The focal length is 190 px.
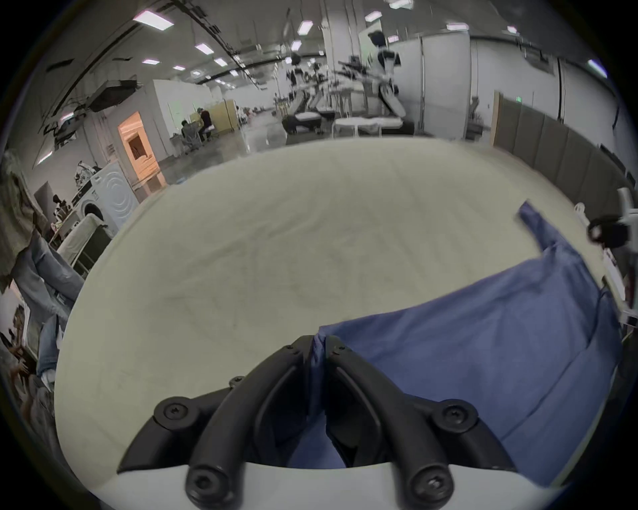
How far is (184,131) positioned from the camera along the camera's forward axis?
13.034 ft

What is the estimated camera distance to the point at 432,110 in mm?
2064

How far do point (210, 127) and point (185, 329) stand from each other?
7.742 metres

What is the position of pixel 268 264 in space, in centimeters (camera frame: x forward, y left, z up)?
(24.1, 6.6, -1.2)

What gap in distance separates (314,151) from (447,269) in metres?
0.563

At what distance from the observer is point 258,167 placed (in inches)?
21.30

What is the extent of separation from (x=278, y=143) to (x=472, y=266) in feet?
11.973

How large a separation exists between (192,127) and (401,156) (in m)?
6.469

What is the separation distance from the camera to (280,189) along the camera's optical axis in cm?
39.3

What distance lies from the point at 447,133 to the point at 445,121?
7.60 inches

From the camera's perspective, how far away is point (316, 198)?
343 mm

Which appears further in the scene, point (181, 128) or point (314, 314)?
point (181, 128)

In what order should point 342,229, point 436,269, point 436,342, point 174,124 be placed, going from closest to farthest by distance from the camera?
1. point 436,342
2. point 436,269
3. point 342,229
4. point 174,124

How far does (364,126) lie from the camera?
1078 millimetres

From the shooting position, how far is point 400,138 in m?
0.682

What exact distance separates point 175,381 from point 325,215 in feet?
1.014

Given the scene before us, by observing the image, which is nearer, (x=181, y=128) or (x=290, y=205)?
(x=290, y=205)

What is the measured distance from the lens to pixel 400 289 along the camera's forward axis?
193 millimetres

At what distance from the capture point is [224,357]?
159 millimetres

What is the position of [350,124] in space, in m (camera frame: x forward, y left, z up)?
(1.078, -0.212, 0.884)

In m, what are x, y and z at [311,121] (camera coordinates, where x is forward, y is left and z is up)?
(2.880, 0.126, 2.420)

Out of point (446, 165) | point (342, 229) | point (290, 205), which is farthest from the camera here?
point (446, 165)

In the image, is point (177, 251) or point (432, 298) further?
point (177, 251)
